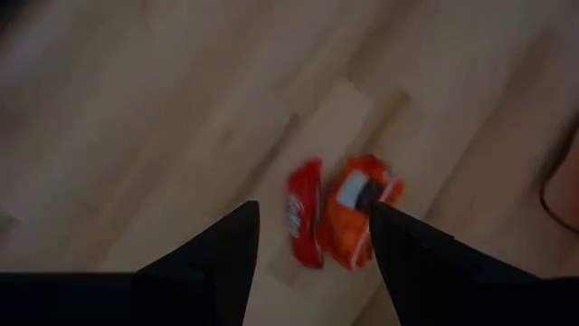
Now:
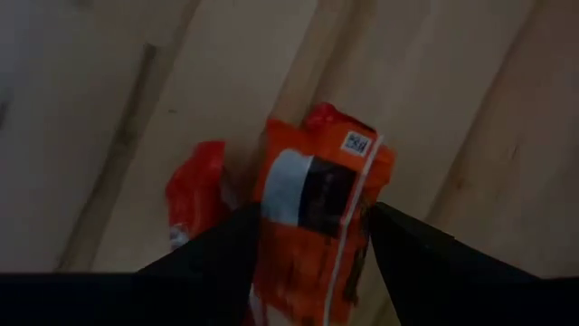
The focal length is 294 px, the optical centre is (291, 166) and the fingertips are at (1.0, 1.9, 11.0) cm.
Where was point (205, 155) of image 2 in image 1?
[312, 166]
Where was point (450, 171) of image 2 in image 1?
[430, 205]
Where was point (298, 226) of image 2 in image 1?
[352, 206]
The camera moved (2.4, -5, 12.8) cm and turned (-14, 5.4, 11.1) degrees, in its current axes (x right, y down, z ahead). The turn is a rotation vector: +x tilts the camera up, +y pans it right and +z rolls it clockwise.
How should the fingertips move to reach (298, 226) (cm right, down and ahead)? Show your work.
Same point in image 1: (352, 206)
Lens distortion: small
Without the rotation = (352, 206) rotated by (14, -5.4, -11.1) degrees = (323, 124)
Shift in y = 124 - 226 = -102 px
Pixels from centre = 124 - 166 = -42 px
Depth = (focal length * move down - pixels from centre * move ahead) / shift = (294 * (-5) - (-42) * 12.8) / (-102) = (-1470 - (-537.6)) / (-102) = -932.4 / (-102) = 9.1 cm
Right of the camera = (x - centre x) * depth / focal length = (298 - 291) * 9.1 / 294 = 0.2 cm
Down from the camera = (y - centre y) * depth / focal length = (226 - 166) * 9.1 / 294 = 1.9 cm
From the fingertips = (right, down, depth) - fingertips = (0.2, 1.9, 9.1) - (1.0, 1.9, 11.0) = (-0.8, 0.0, -1.9) cm
Between the fingers? yes
